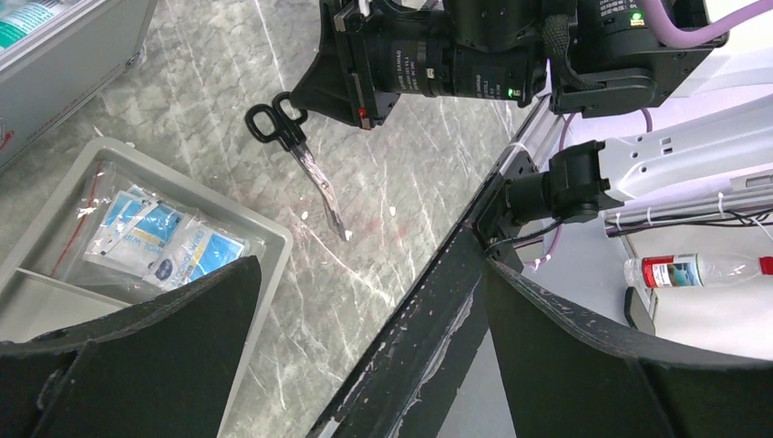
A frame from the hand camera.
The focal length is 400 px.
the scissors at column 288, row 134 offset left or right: 8.4 cm left.
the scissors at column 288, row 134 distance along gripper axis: 20.5 cm.
